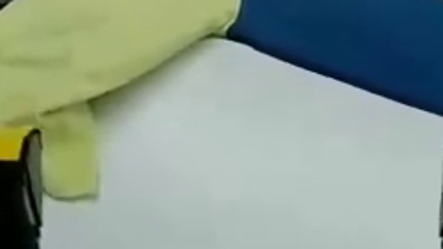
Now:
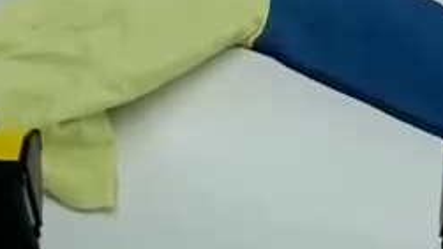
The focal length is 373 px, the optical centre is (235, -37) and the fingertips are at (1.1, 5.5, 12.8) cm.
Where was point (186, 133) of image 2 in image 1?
[167, 121]
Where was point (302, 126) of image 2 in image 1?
[278, 106]
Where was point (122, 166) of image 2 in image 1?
[104, 154]
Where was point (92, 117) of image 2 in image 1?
[73, 108]
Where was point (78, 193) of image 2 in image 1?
[60, 182]
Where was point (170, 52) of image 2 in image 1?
[147, 46]
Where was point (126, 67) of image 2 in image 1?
[105, 63]
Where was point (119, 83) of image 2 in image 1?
[99, 77]
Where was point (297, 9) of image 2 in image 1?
out of view
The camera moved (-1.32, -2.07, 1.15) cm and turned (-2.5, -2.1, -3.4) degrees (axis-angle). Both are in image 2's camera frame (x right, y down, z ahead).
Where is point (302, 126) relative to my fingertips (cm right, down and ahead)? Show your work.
Same point in image 1: (278, 106)
Lens distortion: too large to triangulate
Estimated depth ~ 23.2 cm
Right of the camera ~ 4.5 cm
Down from the camera ~ 10.9 cm
Offset = (right, down, depth) - fingertips = (4.5, 10.9, 23.2) - (1.1, 5.5, 12.8) = (3.4, 5.4, 10.4) cm
Between the fingers? no
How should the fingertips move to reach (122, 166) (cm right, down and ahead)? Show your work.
Same point in image 1: (104, 154)
Lens distortion: large, but it mostly cancels out here
With the camera's turn undone = (104, 154) rotated by (2.5, 2.1, 3.4) degrees = (111, 124)
Parallax in y = 124 - 166 = -42 px
Pixels from centre = 124 - (-37) = 161 px
Depth = (focal length * move down - pixels from centre * move ahead) / parallax = (373 * (-2.07) - 161 * 1.15) / (-42) = (-772.11 - 185.15) / (-42) = -957.26 / (-42) = 22.8 cm
Right of the camera ~ -8.0 cm
Down from the camera ~ 14.4 cm
Offset = (right, down, depth) - fingertips = (-8.0, 14.4, 22.8) - (1.1, 5.5, 12.8) = (-9.1, 8.9, 10.0) cm
Between the fingers? no
